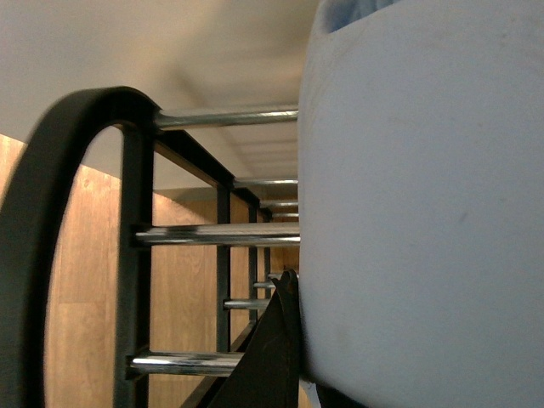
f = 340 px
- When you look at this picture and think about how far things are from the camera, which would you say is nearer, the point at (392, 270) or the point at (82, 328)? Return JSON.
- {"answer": "point at (392, 270)"}
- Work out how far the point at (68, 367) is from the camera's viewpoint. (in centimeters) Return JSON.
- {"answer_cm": 64.3}
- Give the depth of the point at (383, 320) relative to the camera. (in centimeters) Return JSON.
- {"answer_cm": 6.4}
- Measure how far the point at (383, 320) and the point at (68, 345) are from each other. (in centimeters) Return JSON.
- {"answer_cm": 75.9}
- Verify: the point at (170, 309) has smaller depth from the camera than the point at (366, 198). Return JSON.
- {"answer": false}
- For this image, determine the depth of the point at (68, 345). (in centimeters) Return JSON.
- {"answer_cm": 65.1}
